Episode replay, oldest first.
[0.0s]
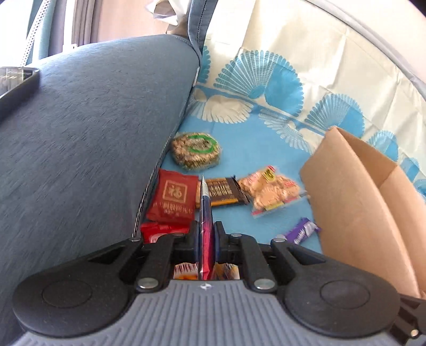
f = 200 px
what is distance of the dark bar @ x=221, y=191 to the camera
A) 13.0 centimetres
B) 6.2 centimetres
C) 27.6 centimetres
C) 27.6 centimetres
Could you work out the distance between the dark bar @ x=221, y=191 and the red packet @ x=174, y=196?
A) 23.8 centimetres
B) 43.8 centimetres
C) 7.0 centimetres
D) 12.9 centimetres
C) 7.0 centimetres
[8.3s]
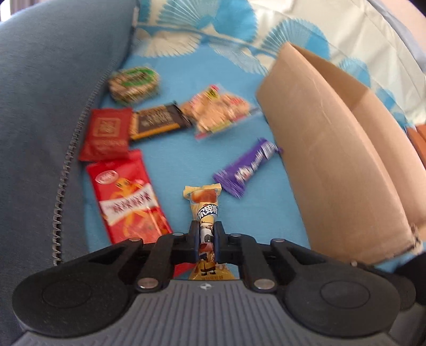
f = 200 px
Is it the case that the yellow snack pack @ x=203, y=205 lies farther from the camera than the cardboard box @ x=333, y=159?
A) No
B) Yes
A) No
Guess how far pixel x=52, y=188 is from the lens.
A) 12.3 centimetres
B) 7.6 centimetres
A) 12.3 centimetres
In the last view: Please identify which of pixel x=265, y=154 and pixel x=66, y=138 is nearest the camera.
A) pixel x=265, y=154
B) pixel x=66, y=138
B) pixel x=66, y=138
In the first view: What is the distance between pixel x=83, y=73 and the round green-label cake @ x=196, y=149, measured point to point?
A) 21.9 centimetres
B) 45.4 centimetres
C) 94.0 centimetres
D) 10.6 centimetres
A) 21.9 centimetres
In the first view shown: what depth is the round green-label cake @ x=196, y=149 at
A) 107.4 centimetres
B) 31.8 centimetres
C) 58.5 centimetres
B) 31.8 centimetres
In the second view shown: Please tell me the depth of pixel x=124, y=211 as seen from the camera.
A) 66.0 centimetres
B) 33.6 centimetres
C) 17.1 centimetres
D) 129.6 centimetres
C) 17.1 centimetres
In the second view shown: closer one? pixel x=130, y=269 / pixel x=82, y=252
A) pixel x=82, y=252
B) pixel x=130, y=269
B) pixel x=130, y=269
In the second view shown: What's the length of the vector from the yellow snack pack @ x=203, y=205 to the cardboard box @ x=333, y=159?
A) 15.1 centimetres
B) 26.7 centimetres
A) 15.1 centimetres
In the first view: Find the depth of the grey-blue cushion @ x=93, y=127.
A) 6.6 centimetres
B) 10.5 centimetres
B) 10.5 centimetres
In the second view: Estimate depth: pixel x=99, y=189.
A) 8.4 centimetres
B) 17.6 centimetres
B) 17.6 centimetres
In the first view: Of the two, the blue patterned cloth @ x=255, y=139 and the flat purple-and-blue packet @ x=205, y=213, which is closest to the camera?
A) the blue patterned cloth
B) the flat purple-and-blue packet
B) the flat purple-and-blue packet
